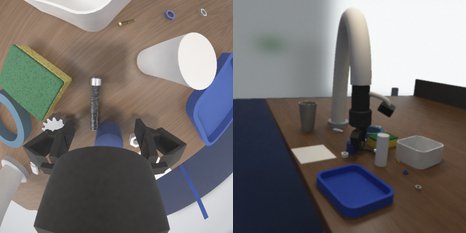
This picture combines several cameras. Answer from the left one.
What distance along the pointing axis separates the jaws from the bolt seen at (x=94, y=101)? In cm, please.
1.2
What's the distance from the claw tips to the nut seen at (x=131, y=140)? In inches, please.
1.9
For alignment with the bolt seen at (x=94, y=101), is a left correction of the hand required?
yes
